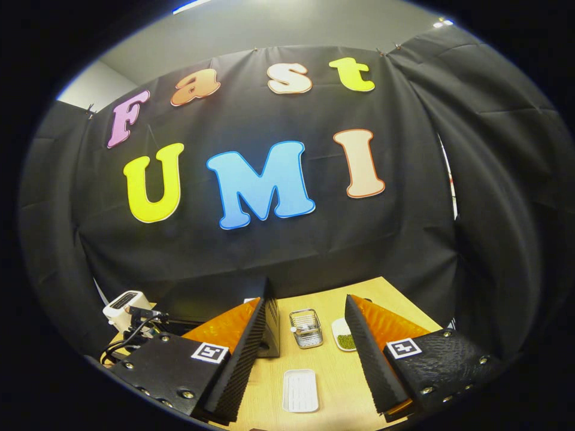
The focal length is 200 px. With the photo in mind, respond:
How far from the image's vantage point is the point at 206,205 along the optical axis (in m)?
0.631

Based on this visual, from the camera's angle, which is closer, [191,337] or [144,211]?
[191,337]

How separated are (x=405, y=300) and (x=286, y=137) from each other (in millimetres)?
759

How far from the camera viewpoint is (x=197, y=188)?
0.621 metres

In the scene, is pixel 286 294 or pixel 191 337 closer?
pixel 191 337

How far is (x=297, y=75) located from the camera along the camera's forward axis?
61.1cm

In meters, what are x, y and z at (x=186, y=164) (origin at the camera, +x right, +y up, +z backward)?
(-0.366, 0.207, -0.605)

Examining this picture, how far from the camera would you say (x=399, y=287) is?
2.217 feet

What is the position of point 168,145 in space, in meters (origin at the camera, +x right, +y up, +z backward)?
(-0.457, 0.304, -0.584)

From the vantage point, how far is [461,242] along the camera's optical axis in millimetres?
579

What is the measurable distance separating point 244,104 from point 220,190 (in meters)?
0.384

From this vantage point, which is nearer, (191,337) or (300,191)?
(191,337)

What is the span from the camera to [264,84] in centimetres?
60.0

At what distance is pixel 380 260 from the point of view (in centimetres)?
70.0

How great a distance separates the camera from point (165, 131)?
0.576m

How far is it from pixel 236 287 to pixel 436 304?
0.903m

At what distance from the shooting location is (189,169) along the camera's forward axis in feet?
1.995

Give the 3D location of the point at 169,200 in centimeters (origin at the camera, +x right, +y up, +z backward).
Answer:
(-43.0, 6.5, -60.6)

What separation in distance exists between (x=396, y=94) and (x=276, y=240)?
3.060 feet

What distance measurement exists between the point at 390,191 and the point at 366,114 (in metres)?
0.379

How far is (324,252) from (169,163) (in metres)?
0.692
